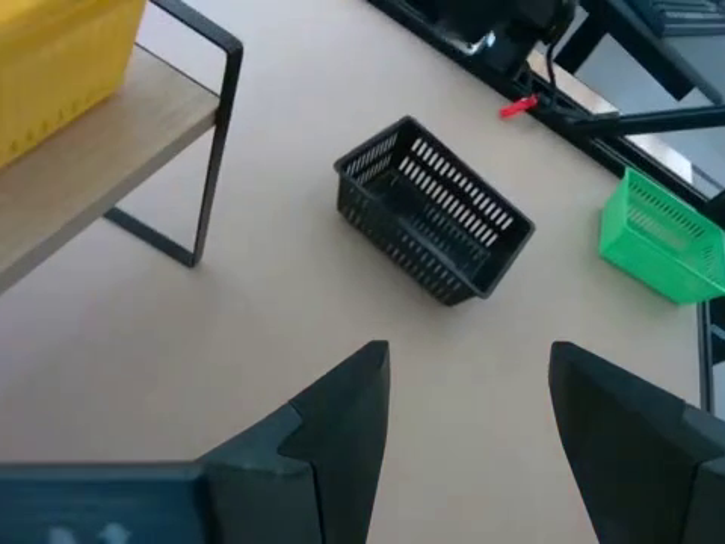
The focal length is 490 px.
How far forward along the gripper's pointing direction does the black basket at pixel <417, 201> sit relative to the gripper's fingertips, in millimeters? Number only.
373
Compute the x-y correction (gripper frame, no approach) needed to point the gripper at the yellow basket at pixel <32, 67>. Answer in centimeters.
13.8 left / 6.6 up
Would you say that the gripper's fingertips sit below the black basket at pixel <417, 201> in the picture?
yes
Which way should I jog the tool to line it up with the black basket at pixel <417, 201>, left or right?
left
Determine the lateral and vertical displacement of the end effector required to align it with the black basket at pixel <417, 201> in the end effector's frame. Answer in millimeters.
21 left / 37 down
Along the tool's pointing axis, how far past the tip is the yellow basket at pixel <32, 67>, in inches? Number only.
2.9
